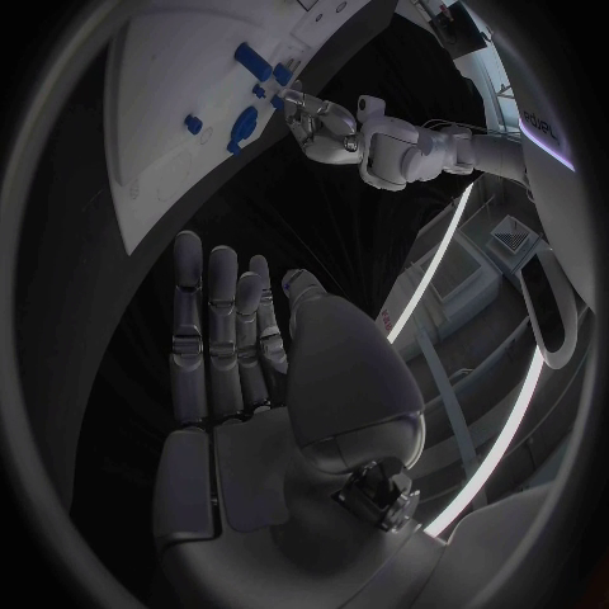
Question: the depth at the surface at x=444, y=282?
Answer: Roughly 63.3 inches.

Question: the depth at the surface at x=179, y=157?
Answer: Roughly 5.8 inches.

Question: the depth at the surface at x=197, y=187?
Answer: Roughly 10.4 inches.

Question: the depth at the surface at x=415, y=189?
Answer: Roughly 36.6 inches.

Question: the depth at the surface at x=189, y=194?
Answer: Roughly 10.0 inches.

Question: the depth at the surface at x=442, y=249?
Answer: Roughly 53.5 inches.

